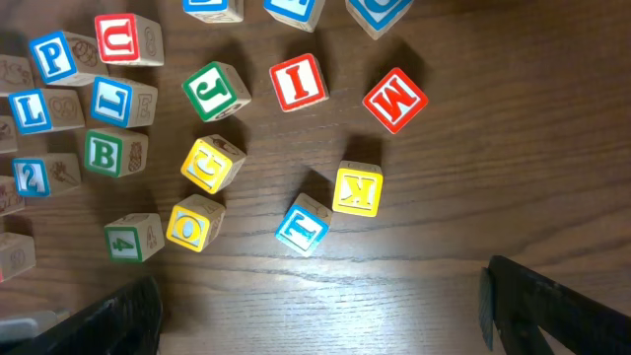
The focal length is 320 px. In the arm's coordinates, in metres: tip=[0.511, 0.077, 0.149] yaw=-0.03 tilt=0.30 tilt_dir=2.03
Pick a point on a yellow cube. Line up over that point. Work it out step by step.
Yellow cube: at (360, 177)
Where the gripper would land: (339, 197)
Offset right in the image ≈ 0.014 m
Offset up in the image ≈ 0.013 m
Image right, in the arm's axes = (cos(yaw), sin(yaw)) = (cos(-0.03), sin(-0.03)) = (1.000, -0.030)
Image up, in the arm's axes = (-sin(yaw), cos(yaw)) = (0.030, 1.000)
Move = offset right * image right + offset up * image up = 0.014 * (1.000, -0.030) + 0.013 * (0.030, 1.000) = (0.014, 0.013) m
New position = tip + move = (0.511, 0.077) + (0.014, 0.013) = (0.525, 0.090) m
Length of the move = sqrt(0.014^2 + 0.013^2) = 0.019 m
Lined up before the move (within 0.02 m)? 0.019 < 0.02, so yes
